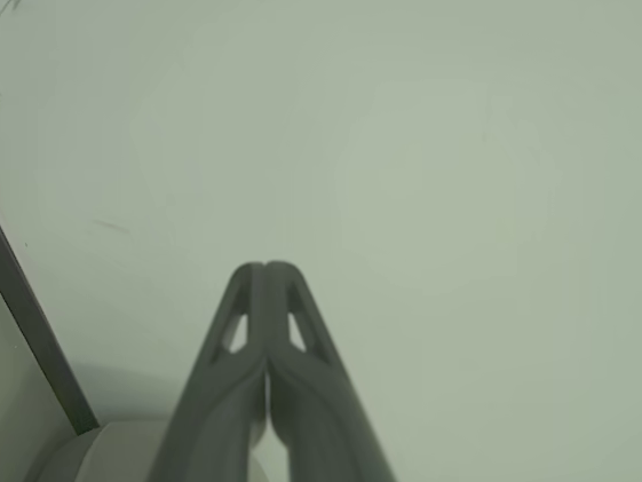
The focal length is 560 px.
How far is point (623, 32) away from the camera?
1.446 ft

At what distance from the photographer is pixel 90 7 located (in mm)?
496

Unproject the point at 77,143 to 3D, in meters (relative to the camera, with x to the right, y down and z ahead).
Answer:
(-0.263, -0.104, 0.580)

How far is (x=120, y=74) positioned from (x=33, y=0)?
0.104 m

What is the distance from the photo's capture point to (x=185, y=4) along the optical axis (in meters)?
0.487

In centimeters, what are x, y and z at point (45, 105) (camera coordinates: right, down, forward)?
(-29.1, -14.2, 56.0)

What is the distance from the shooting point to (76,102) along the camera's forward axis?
0.556 metres

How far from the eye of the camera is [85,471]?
0.656 metres

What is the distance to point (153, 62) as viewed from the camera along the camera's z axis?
0.520 metres

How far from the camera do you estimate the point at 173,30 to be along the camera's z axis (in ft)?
1.648

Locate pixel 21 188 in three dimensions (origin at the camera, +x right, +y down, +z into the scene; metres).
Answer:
(-0.350, -0.060, 0.624)

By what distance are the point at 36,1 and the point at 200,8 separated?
0.533ft

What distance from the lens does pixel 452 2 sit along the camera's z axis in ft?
1.449

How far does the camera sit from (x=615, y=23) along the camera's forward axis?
1.438 ft

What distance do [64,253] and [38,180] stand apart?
0.301 feet
